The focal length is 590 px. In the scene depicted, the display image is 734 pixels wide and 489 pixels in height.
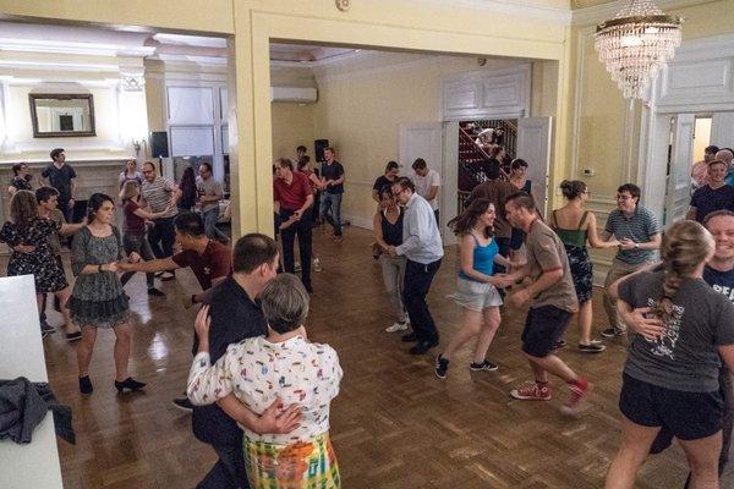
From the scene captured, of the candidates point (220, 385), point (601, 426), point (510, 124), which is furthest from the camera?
point (510, 124)

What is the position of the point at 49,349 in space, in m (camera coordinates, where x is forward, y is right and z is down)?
(4.99, -2.68, 0.88)

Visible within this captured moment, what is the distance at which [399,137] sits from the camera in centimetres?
1016

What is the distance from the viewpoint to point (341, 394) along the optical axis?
4078mm

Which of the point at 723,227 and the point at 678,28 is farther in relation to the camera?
the point at 678,28

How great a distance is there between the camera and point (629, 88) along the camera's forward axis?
176 inches

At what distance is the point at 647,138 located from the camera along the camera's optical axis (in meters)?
6.45

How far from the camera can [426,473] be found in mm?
3088

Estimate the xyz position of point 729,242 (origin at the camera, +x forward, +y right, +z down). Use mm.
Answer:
(2494, 1531, -8)

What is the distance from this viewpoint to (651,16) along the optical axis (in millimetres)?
4199

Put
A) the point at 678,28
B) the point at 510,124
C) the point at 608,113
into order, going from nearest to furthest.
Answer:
the point at 678,28 < the point at 608,113 < the point at 510,124

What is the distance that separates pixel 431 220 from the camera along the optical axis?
474cm

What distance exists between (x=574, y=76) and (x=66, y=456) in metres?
6.51

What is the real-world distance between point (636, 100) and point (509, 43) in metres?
1.53

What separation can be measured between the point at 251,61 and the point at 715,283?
3980 millimetres

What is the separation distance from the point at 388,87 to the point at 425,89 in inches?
43.3

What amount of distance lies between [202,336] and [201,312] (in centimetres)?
11

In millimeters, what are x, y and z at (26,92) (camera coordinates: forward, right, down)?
(9875, -5694, -2545)

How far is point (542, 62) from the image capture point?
24.1 feet

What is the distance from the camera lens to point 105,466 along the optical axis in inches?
125

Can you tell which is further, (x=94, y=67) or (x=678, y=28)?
(x=94, y=67)

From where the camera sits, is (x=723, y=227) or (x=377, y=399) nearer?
(x=723, y=227)

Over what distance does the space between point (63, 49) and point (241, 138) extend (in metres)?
6.63
